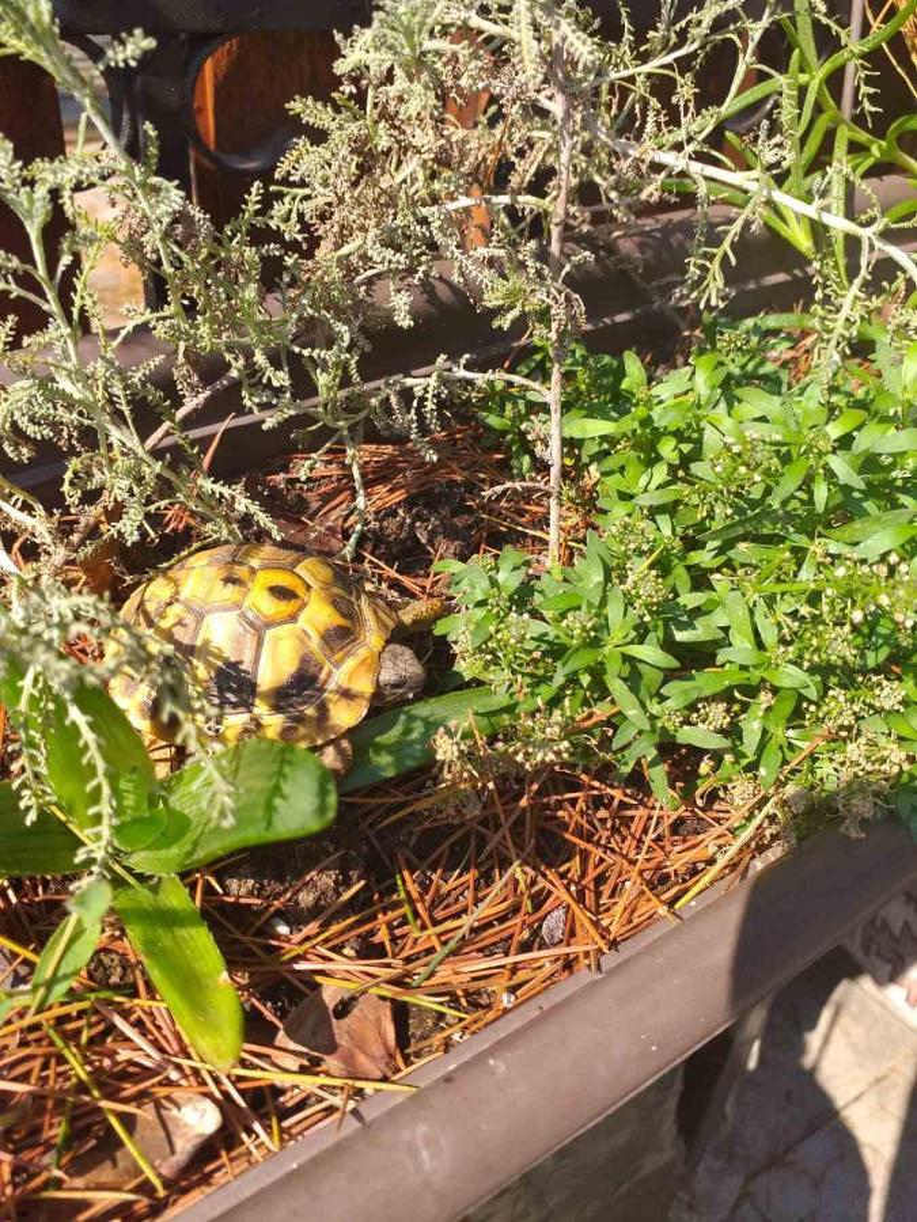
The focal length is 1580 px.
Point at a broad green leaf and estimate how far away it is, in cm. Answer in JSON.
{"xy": [256, 804], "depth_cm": 52.6}
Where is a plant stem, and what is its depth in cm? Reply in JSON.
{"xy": [560, 299], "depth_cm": 63.8}
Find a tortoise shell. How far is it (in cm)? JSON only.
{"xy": [262, 644], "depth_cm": 65.4}
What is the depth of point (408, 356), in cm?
78.9
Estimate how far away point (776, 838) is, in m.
0.640
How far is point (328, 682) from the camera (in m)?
0.656
